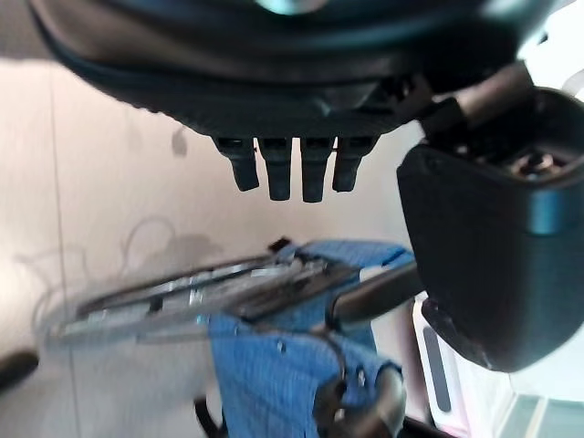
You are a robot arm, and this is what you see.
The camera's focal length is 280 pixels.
**Report the depth value at the point at <282, 192>. I need it in centimeters.**
14.2

**How far does the point at <482, 275> sit from the point at <282, 192>, in centimeters?**
9.6

**Along the viewing direction, how far away is the point at <299, 359>, in centimeters?**
26.8

**In this photo, does the point at <167, 121> lie less than 59 cm from the point the shot was taken from? (yes/no)**
no

**how far away is the point at <286, 346> from the camera in this shot
I need it in centimeters.**
28.7

**Please tell me whether the point at <482, 275> or the point at <90, 92> is farther from the camera.**
point at <90, 92>

**If you measured straight from the point at <90, 92> to the point at <167, 121> with a ruler, what would you get, in centimeters?**
19.2

**Find the distance between the point at <11, 199> and the camera. I need it in centimeters.**
59.8

